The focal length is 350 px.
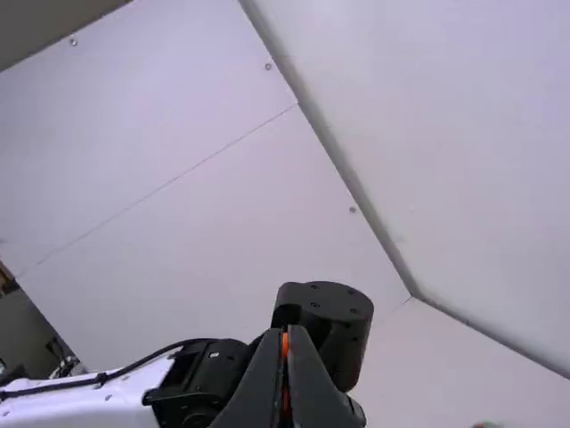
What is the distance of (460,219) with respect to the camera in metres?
0.60

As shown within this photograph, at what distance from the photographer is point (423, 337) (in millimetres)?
801

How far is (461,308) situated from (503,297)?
17.5 centimetres

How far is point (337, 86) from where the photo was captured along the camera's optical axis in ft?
2.37

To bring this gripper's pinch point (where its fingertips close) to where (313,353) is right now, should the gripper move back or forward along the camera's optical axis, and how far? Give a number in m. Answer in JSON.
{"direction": "back", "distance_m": 0.021}

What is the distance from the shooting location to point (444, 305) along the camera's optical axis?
0.85 meters

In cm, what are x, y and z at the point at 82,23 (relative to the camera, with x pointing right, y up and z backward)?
(-44.8, 42.7, -75.9)

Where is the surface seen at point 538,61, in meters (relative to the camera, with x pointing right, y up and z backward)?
(0.248, 0.153, -0.340)

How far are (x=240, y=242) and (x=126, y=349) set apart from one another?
371 mm

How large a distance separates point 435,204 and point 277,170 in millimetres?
382

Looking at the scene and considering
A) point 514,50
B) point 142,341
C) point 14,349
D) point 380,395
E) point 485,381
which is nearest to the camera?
point 514,50

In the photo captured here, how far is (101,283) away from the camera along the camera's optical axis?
80.6 cm

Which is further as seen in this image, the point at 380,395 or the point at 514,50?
the point at 380,395

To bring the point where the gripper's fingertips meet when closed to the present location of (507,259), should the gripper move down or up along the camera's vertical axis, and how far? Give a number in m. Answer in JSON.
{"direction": "down", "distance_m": 0.030}

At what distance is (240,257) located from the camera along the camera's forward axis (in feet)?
2.83

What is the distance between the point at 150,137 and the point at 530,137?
2.370 feet

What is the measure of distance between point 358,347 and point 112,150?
750 millimetres

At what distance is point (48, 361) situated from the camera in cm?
169.1

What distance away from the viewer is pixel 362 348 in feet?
0.76

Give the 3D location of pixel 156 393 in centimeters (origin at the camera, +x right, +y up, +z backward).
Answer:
(-9.5, -12.8, -25.2)

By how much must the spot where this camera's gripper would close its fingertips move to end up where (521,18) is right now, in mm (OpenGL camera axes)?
(225, 226, -237)

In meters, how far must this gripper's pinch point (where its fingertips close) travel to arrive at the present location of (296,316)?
0.14

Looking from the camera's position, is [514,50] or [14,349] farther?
[14,349]

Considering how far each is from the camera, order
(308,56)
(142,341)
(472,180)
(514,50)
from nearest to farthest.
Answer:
(514,50), (472,180), (308,56), (142,341)

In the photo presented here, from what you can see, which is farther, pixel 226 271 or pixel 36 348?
pixel 36 348

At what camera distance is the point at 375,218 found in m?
0.92
